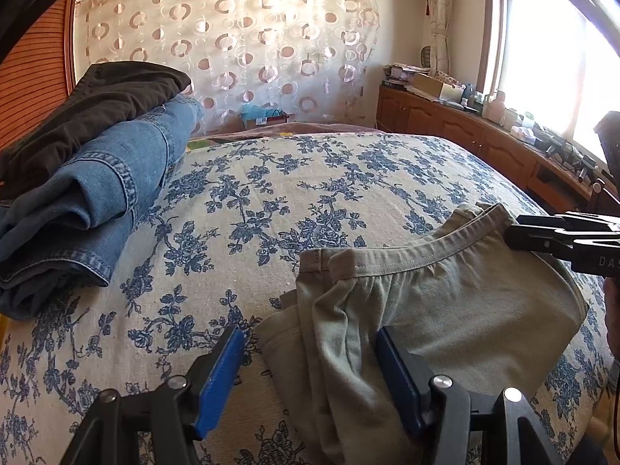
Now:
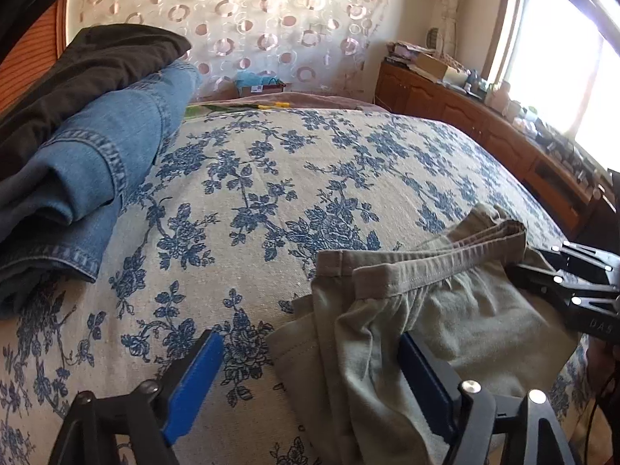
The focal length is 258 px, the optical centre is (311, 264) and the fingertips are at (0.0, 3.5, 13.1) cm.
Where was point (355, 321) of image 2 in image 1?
[329, 302]
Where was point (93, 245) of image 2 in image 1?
[106, 253]
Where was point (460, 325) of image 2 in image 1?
[444, 311]
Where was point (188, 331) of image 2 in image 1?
[187, 325]
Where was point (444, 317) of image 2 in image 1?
[425, 303]
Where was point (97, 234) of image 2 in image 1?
[110, 244]
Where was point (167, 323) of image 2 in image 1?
[169, 320]
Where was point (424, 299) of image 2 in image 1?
[404, 286]
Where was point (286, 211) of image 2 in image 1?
[279, 224]
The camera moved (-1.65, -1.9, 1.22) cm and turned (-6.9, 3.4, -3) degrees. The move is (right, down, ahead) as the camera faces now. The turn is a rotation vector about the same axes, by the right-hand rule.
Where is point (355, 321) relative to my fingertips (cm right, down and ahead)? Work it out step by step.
Same point in image 1: (329, 302)
Lens distortion: small
Corrected for the turn = (329, 302) rotated by (6.9, -3.4, 3) degrees = (312, 271)
Parallax in y = 271 - 321 = -50 px
Pixels from centre = 271 - 264 = 7 px
Depth = (focal length * move down - pixels from centre * move ahead) / parallax = (258 * (-1.9) - 7 * 1.22) / (-50) = (-490.2 - 8.54) / (-50) = -498.74 / (-50) = 10.0 cm
Right of the camera = (x - centre x) * depth / focal length = (355 - 311) * 10.0 / 258 = 1.7 cm
Down from the camera = (y - centre y) * depth / focal length = (321 - 264) * 10.0 / 258 = 2.2 cm
Offset = (right, down, depth) - fingertips = (1.7, 2.2, 10.0) - (0.0, 3.5, 13.1) = (1.7, -1.3, -3.1) cm
Is that point where the fingertips would close? no
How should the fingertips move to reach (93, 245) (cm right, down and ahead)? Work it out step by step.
Same point in image 1: (106, 253)
Lens distortion: significant, but it mostly cancels in the depth
Corrected for the turn = (106, 253) rotated by (6.9, -3.4, 3) degrees = (78, 208)
Parallax in y = 208 - 245 = -37 px
Pixels from centre = 208 - 264 = -56 px
Depth = (focal length * move down - pixels from centre * move ahead) / parallax = (258 * (-1.9) - (-56) * 1.22) / (-37) = (-490.2 - (-68.32)) / (-37) = -421.88 / (-37) = 11.4 cm
Right of the camera ≈ -13.3 cm
Down from the camera ≈ -1.1 cm
Offset = (right, down, depth) - fingertips = (-13.3, -1.1, 11.4) - (0.0, 3.5, 13.1) = (-13.3, -4.6, -1.7) cm
Is that point where the fingertips would close? no
